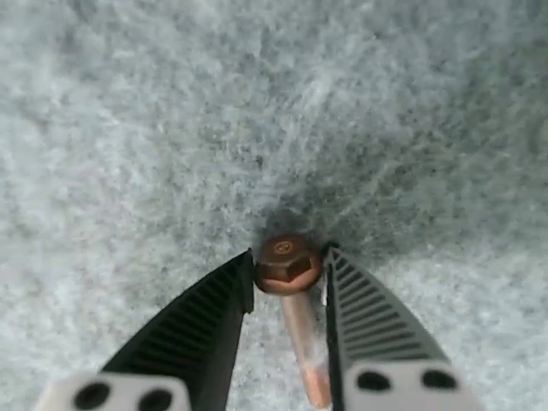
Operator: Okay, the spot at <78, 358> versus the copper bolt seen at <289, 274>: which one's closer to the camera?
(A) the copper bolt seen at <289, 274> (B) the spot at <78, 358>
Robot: A
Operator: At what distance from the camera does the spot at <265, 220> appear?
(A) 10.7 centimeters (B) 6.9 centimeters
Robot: A
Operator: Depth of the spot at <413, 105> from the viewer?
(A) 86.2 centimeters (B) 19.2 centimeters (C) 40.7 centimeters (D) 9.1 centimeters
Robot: D
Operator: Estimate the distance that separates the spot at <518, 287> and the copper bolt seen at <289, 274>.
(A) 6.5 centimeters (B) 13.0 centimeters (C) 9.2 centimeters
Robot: A
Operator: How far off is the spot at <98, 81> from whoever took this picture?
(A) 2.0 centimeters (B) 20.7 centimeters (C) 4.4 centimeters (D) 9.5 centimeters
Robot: D
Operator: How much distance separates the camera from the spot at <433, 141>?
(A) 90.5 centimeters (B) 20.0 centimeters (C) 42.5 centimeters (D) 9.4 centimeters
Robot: D
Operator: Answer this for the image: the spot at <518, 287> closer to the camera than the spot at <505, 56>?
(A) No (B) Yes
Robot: A
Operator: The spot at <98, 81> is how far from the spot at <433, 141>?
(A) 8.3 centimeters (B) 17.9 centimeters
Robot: A
